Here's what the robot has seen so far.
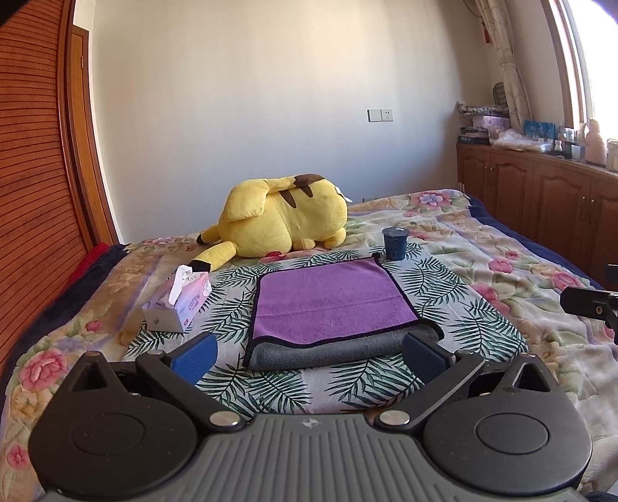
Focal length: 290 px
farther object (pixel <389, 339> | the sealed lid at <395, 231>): sealed lid at <395, 231>
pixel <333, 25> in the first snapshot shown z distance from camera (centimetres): 131.8
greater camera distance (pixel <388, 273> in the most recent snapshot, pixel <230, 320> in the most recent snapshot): pixel <388, 273> in the most recent snapshot
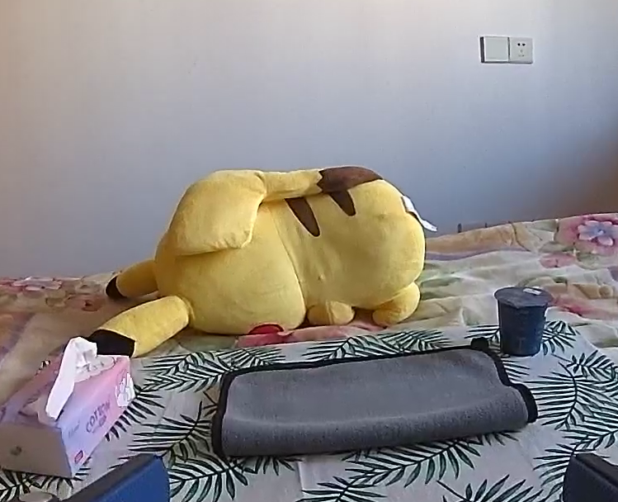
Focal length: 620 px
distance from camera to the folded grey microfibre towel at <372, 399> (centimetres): 57.0
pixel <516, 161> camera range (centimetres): 182.4
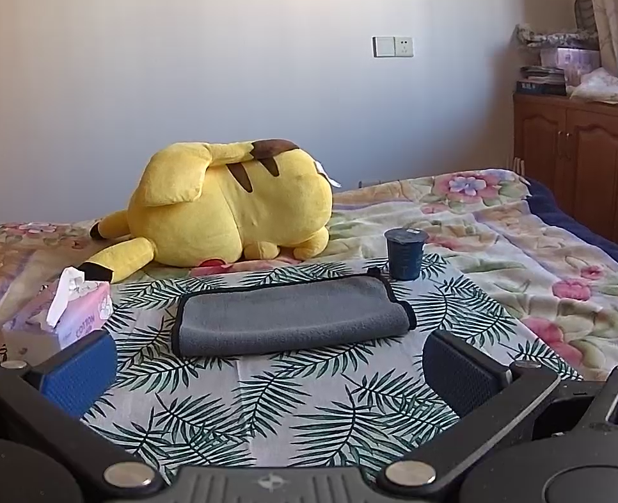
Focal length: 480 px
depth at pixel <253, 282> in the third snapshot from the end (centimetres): 63.7
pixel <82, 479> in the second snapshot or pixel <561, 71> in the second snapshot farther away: pixel <561, 71> in the second snapshot
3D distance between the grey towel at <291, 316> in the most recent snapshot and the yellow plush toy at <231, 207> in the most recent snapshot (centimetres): 31.1
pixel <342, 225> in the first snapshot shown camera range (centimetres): 82.8
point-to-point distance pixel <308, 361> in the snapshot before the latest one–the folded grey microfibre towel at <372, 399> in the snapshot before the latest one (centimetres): 13.2
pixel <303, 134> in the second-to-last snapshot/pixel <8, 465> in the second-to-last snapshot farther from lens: pixel <303, 134> in the second-to-last snapshot
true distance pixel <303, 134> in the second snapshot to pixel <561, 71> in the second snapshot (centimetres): 82.5
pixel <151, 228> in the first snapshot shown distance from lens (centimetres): 173.9
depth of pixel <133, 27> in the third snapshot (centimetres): 156.3
